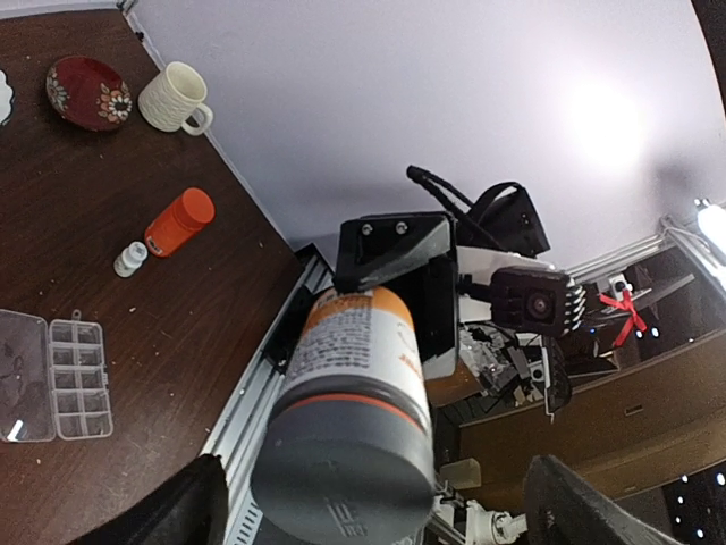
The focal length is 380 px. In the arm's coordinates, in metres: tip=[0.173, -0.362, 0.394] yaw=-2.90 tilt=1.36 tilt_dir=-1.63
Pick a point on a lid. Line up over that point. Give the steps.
Lid: at (53, 380)
Going straight down, the gripper lands at: (376, 481)
Offset right in the picture ≈ -0.051 m
Offset up in the picture ≈ 0.105 m
Picture right, in the arm's axes = (cos(yaw), sin(yaw)) = (cos(-2.90), sin(-2.90)) = (-0.971, -0.239)
Picture up, in the arm's axes = (-sin(yaw), cos(yaw)) = (0.239, -0.971)
Move = offset right × picture right + offset up × picture up = -0.051 × (-0.971, -0.239) + 0.105 × (0.239, -0.971) = (0.075, -0.090) m
New position = tip + move = (0.173, -0.362) + (0.075, -0.090) = (0.248, -0.452) m
Distance to move = √(0.075² + (-0.090)²) = 0.117 m
Already lined up (within 0.02 m)? 0.117 ≥ 0.02, so no
